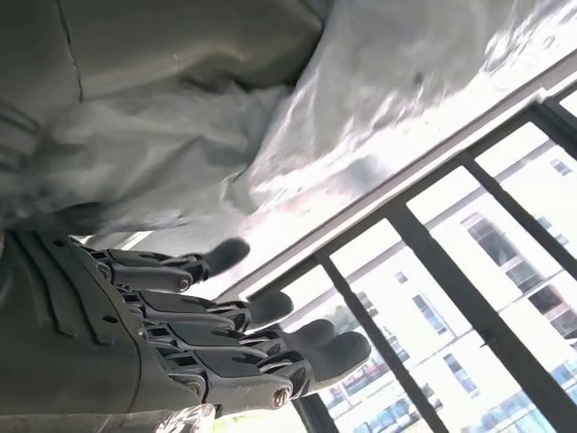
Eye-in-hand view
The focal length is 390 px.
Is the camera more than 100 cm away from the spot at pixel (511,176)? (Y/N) Y
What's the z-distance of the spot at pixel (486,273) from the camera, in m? The camera is 2.881 m from the spot at pixel (486,273).
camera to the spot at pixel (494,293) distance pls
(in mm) 2831 mm from the camera.
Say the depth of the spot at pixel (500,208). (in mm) I'd estimate 2961 mm.
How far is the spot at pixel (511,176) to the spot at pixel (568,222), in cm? Close to 49.2 cm.
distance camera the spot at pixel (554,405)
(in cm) Depth: 258.5 cm.
